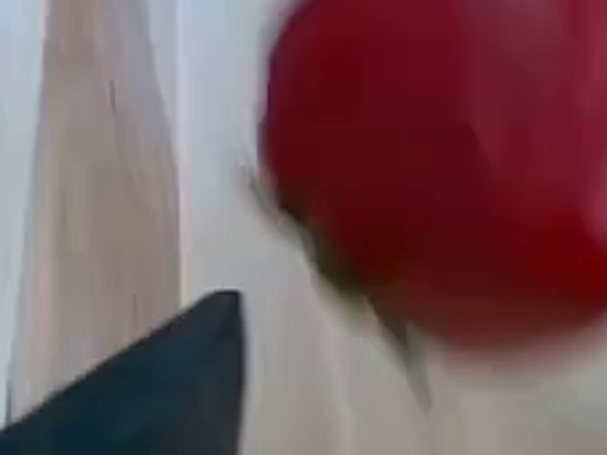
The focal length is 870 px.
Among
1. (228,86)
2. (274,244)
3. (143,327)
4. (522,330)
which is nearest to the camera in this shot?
(522,330)

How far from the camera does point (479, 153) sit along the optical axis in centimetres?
9.5

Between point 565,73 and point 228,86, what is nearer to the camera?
point 565,73

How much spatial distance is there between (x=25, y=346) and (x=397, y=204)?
160mm

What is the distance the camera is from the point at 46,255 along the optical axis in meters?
0.249

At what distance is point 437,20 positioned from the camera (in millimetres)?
98

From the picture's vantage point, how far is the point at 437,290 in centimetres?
10.2

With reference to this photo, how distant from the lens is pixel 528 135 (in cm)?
9.5

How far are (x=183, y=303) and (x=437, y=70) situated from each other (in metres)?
0.171

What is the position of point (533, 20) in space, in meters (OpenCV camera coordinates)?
(0.027, -0.024, 0.097)

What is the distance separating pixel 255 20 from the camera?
0.336 m

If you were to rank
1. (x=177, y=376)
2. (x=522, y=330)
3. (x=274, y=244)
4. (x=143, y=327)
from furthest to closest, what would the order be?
(x=274, y=244) > (x=143, y=327) > (x=522, y=330) > (x=177, y=376)

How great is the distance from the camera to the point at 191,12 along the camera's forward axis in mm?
325

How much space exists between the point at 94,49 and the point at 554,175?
0.231 m

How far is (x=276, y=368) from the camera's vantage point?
0.838ft

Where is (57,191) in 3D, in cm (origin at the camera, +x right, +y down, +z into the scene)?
(-7.2, -1.1, 26.2)

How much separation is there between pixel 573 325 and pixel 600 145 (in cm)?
2.3

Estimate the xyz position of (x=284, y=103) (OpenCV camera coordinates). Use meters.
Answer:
(-0.002, -0.015, 0.106)

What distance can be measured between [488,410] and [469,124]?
19.5 cm

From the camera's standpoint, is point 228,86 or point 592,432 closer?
point 592,432

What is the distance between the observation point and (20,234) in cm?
25.0

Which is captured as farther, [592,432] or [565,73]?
[592,432]
